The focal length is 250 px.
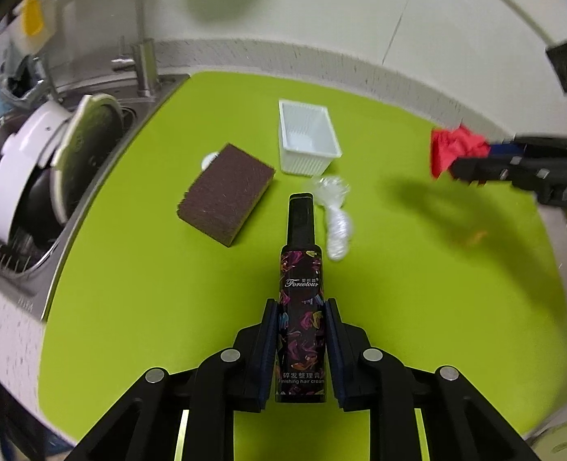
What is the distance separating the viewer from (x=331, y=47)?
325 mm

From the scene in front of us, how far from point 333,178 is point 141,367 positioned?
0.207 meters

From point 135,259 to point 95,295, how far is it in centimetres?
4.7

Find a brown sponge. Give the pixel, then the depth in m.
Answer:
[225,192], 0.172 m

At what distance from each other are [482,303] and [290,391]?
0.229 metres

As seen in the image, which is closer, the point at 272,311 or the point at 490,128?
the point at 272,311

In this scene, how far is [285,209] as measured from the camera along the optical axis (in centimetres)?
21.7

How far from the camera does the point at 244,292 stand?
0.174 metres

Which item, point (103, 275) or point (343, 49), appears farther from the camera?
point (343, 49)

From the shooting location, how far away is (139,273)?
17.0 cm

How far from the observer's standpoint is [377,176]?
10.18 inches

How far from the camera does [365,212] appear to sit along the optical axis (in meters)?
0.229

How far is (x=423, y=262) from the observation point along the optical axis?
0.682ft

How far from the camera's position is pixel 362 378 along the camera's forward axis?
65 millimetres

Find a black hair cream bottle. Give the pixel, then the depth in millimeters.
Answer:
(302,296), 114 millimeters

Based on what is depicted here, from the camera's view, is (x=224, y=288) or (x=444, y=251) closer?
(x=224, y=288)

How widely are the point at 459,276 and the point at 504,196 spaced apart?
0.806 ft

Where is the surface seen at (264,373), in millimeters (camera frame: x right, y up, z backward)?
(-7, -46, -72)

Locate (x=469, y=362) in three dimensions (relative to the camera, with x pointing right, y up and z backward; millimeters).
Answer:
(170, -120, -158)

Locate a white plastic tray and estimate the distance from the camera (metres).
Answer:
(306, 137), 0.267 metres

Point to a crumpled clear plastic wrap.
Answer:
(335,215)

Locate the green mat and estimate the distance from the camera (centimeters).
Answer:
(135,296), 16.0 centimeters
